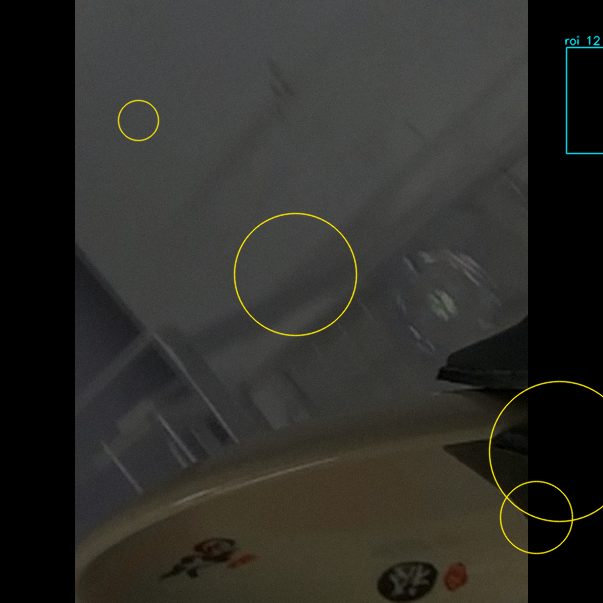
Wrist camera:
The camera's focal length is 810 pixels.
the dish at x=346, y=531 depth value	21 cm
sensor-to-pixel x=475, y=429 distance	11 cm
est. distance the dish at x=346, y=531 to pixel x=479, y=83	37 cm
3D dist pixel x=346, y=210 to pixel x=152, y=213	18 cm
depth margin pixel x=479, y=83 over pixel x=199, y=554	32 cm
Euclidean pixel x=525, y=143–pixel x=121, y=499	40 cm
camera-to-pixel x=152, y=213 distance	67 cm
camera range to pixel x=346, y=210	58 cm
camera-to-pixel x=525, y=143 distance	50 cm
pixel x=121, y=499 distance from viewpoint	63 cm
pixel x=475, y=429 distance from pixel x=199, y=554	10 cm
